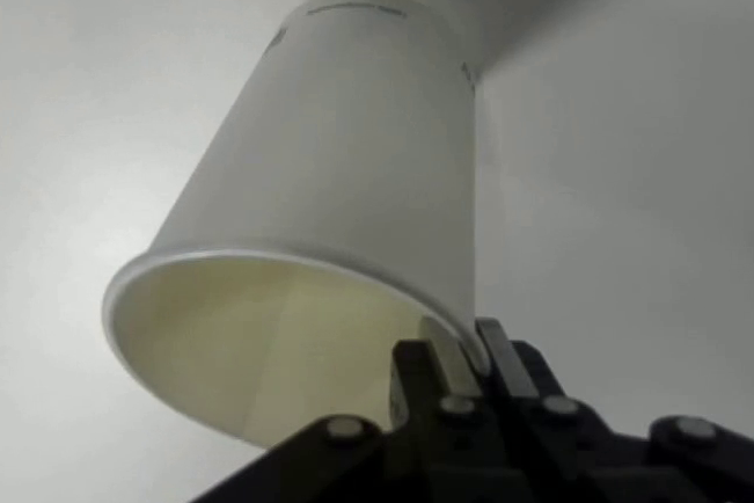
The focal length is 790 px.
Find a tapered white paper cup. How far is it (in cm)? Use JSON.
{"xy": [304, 238], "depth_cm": 14.2}
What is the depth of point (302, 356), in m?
0.209
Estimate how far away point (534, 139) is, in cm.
22.4
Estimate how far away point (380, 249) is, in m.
0.144
